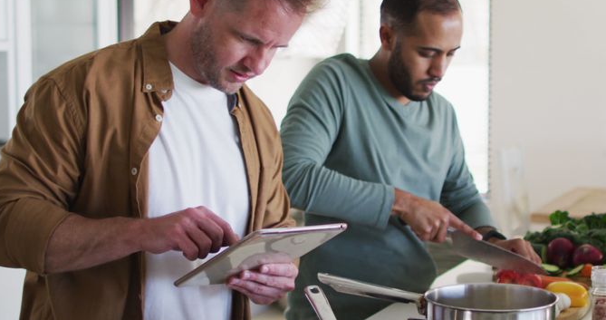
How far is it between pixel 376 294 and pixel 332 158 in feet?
2.52

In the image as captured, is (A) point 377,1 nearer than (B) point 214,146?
No

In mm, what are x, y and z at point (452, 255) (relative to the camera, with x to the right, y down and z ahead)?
(392, 250, 2614)

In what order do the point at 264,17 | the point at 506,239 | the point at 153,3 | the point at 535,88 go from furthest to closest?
the point at 535,88 > the point at 153,3 > the point at 506,239 > the point at 264,17

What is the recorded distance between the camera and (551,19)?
5.78 meters

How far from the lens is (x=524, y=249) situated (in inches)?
83.9

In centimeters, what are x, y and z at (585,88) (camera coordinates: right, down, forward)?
(164, -42, 575)

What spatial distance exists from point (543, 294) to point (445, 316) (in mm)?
190

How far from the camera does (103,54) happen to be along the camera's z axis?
5.42ft

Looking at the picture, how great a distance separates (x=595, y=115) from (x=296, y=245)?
4569 mm

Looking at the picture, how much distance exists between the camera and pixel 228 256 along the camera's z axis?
1.44 metres

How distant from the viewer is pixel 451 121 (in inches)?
96.2

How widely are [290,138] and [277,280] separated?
0.58m

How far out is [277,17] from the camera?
62.8 inches

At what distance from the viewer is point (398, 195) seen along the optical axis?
210 centimetres

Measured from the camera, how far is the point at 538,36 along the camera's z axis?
5.82 metres

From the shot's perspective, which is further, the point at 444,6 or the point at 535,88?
the point at 535,88

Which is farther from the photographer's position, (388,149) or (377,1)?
(377,1)

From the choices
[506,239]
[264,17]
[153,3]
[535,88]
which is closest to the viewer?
[264,17]

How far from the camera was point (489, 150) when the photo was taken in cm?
617

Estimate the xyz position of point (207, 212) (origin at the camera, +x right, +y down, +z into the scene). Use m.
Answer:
(-0.14, 0.08, 1.50)

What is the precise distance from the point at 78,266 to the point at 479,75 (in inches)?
200

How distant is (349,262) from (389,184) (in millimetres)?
198
